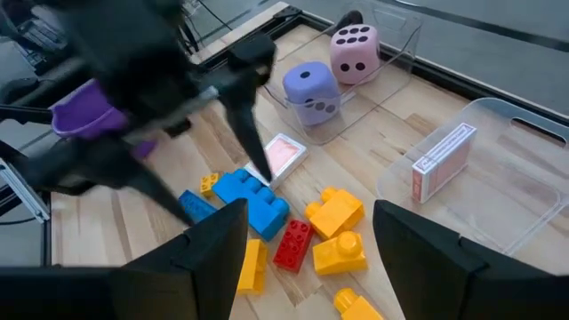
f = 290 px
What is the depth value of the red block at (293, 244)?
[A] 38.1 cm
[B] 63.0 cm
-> A
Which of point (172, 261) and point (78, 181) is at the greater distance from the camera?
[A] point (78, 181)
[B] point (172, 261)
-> A
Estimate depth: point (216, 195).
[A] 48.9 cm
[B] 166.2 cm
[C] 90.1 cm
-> A
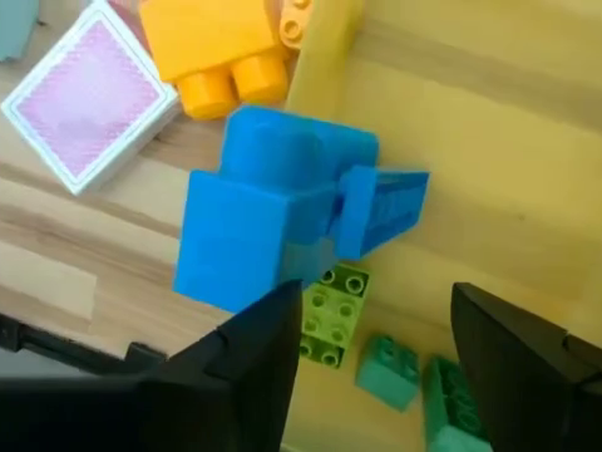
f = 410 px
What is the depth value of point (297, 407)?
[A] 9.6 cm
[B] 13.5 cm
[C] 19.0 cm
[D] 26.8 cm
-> D
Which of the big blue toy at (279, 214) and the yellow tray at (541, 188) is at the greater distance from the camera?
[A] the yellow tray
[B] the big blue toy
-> A
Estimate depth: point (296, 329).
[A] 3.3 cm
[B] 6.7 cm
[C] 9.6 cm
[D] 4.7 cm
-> C
